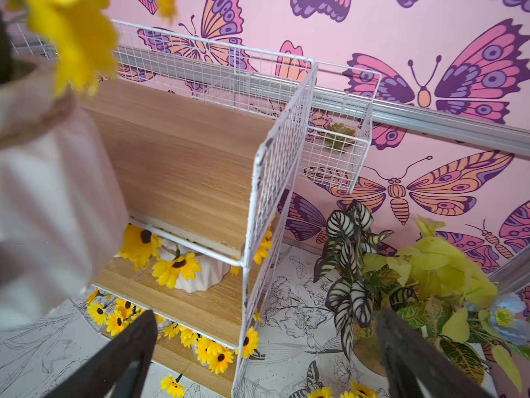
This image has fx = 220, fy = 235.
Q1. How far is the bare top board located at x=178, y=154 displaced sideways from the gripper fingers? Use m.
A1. left 0.081

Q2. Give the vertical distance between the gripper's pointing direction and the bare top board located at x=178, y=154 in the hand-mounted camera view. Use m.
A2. up 0.029

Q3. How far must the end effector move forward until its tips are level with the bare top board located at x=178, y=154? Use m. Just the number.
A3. 0.131

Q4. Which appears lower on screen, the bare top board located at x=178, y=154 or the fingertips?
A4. the fingertips

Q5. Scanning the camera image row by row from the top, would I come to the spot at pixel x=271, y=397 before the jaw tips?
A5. no

